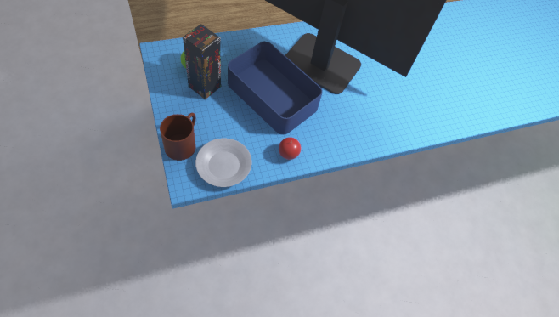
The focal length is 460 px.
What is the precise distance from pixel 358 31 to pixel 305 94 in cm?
24.8

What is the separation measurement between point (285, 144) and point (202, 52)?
324mm

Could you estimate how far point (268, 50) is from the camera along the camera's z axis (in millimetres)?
1406

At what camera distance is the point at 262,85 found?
1400mm

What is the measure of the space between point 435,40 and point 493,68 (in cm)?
21.7

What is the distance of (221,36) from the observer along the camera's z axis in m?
1.48

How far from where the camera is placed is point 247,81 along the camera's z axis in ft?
4.60

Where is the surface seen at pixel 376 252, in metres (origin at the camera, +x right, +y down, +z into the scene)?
(0.406, 0.394, 1.923)

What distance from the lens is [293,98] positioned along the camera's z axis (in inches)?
54.69

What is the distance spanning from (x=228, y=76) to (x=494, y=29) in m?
1.00

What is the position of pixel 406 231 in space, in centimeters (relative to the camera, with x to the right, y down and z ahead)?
(54.9, 31.6, 198.2)

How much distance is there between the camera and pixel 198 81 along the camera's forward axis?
1.30 metres

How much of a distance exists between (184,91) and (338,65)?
48.7 centimetres

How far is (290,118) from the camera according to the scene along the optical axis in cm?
125.8

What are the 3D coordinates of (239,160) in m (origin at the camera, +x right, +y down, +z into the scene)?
(-0.108, 0.004, 1.266)

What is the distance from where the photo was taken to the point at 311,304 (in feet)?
5.90

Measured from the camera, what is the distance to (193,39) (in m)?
1.19

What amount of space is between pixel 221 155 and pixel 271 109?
186 mm
